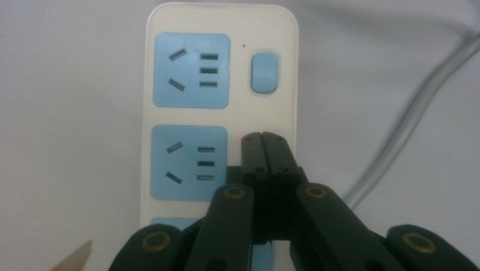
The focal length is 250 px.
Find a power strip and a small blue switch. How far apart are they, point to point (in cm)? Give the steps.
Power strip: pixel (222, 52), depth ≈ 11.2 cm
Small blue switch: pixel (265, 59), depth ≈ 11.1 cm
Offset across the image ≈ 2.0 cm
Depth offset = 11.2 - 11.1 = 0.1 cm
Total distance = sqrt(offset across the image^2 + depth offset^2) = sqrt(2.0^2 + 0.1^2) = 2.0 cm
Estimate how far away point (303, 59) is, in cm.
14.1
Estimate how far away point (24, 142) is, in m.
0.139
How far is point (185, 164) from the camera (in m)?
0.111
